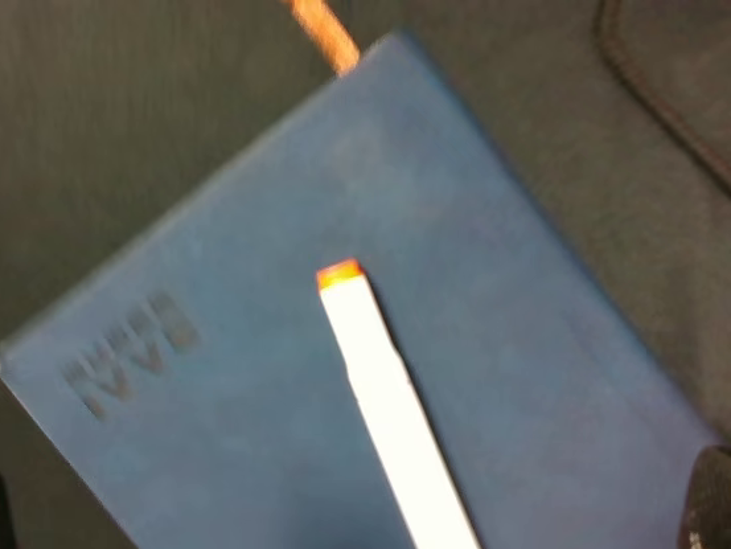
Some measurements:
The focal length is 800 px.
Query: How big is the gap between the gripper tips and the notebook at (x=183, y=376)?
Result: approximately 4.9 inches
